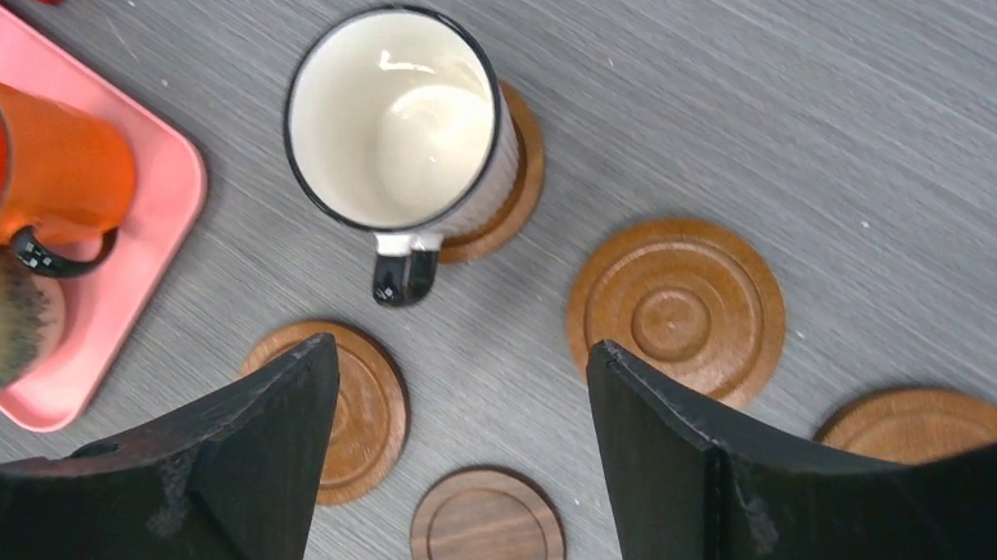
Please say if the pink tray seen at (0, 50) is on the left or right of the tool. left
Am I to the right of the orange mug seen at (35, 162), meaning I should slide left? Return a boolean. true
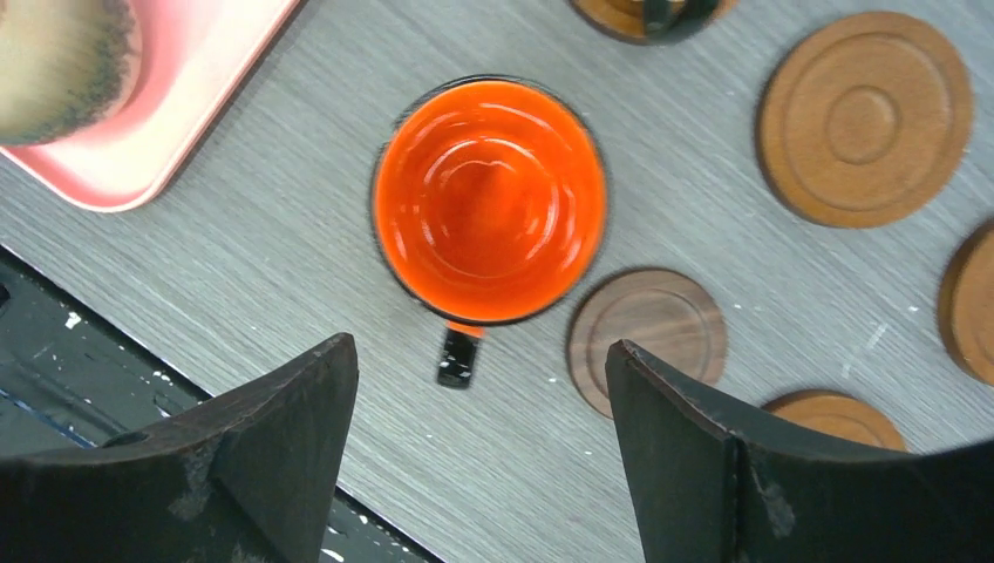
Please say if the coaster seen at (651, 307) is on the left or right of the tool. right
Am I to the right of the pink tray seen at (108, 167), meaning I should slide left? Return a boolean. true
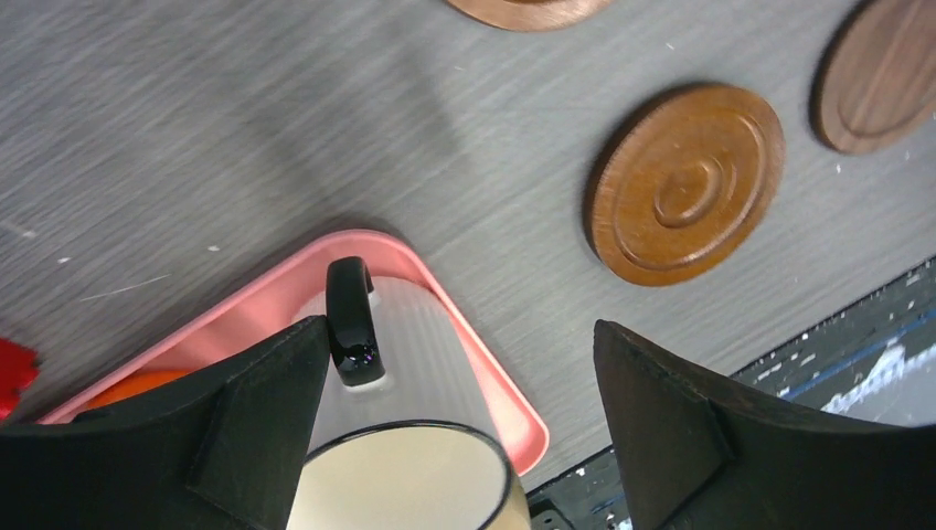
Please say if the coaster seen at (693, 170) is on the left or right of the tool. right
